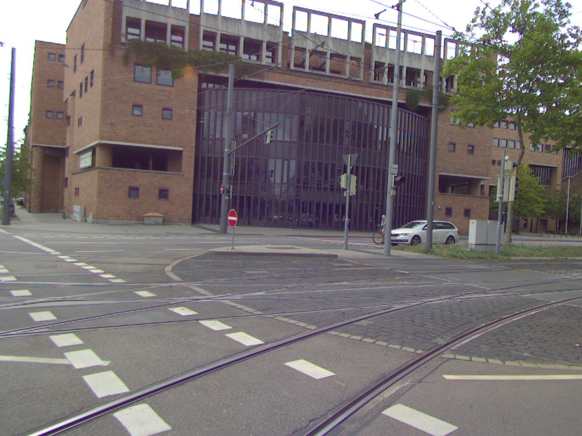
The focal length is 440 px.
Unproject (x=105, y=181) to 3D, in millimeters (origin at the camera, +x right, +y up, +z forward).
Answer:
(-15254, 2899, 36157)

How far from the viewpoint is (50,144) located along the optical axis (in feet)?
187

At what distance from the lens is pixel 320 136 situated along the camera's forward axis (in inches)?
1531

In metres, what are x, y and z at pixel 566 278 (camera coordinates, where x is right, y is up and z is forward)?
(7.99, -1.67, 12.76)

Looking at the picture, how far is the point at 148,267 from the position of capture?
10892mm

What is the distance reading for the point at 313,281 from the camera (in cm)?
995

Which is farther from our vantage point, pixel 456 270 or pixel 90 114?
pixel 90 114

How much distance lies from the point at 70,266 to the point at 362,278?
7044 mm

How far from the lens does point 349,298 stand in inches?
315

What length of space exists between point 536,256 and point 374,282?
1275 cm

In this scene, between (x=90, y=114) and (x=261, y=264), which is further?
(x=90, y=114)

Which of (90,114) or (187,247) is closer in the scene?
(187,247)

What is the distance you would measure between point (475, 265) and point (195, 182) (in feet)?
95.5

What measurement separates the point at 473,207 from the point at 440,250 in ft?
105

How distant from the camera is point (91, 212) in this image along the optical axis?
120ft

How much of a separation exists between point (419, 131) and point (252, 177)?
17935 mm

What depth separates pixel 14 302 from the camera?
6.73m

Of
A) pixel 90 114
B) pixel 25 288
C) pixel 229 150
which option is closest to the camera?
pixel 25 288

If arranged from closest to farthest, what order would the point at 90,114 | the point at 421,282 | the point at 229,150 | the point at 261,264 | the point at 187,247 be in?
the point at 421,282 → the point at 261,264 → the point at 187,247 → the point at 229,150 → the point at 90,114

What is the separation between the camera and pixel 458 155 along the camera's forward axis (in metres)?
47.1

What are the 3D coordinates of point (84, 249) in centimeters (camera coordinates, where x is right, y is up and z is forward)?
(-679, -100, 1448)

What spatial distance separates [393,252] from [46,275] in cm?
1258

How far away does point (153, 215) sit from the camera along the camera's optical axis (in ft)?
119
